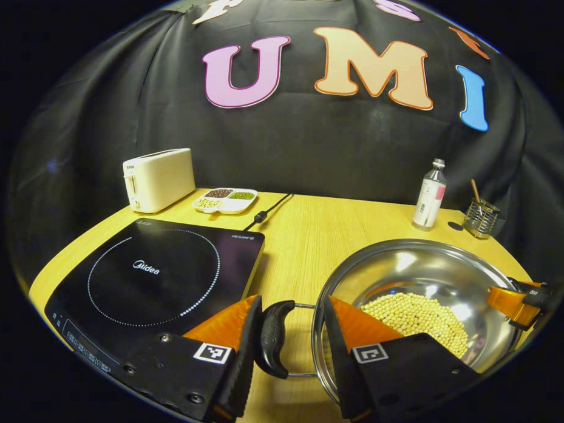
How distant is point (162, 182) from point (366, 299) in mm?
509

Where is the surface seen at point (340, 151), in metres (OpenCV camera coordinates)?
(0.154, -0.182, 0.475)

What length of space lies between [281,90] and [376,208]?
1.462 feet

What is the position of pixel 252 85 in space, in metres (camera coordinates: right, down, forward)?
(-0.090, -0.403, 0.435)

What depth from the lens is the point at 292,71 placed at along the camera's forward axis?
1.271 feet

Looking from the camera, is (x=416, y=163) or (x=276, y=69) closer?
(x=276, y=69)

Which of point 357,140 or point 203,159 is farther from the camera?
point 203,159

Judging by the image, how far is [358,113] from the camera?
16.13 inches

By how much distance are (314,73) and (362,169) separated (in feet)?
1.091

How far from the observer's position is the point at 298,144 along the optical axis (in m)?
0.493

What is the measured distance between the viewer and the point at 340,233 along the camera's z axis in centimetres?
36.0

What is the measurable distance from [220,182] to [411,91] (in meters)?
0.658

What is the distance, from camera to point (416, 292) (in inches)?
7.22

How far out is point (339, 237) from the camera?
348mm

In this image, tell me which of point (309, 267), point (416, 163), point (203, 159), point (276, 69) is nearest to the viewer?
point (309, 267)

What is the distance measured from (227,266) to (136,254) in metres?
0.139

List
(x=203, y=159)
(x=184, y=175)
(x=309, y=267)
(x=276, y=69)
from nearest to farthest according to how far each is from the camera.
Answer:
(x=309, y=267), (x=276, y=69), (x=184, y=175), (x=203, y=159)

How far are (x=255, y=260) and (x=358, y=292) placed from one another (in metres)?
0.126

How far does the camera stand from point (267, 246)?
32.2cm

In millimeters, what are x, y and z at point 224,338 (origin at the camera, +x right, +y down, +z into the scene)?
(-32, 77, 79)

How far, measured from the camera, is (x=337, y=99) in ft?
1.323

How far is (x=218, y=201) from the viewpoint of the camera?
473 mm

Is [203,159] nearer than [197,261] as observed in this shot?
No
